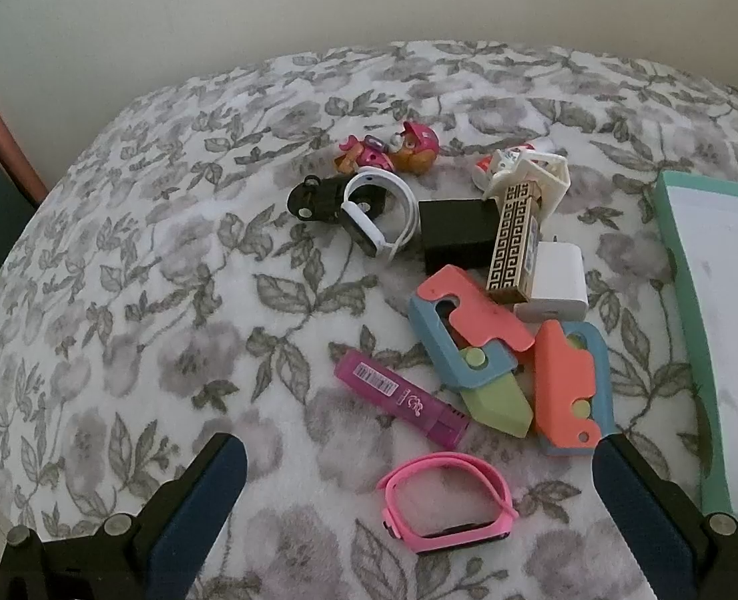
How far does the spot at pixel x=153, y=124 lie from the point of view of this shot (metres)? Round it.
around 0.55 m
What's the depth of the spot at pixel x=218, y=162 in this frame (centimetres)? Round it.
around 41 cm
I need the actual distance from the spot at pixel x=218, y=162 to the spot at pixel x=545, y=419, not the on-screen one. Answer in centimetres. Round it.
around 40 cm
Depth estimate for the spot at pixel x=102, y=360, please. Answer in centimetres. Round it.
around 30 cm
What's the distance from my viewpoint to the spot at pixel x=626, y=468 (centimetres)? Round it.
around 8 cm
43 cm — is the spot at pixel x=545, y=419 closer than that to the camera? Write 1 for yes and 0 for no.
1
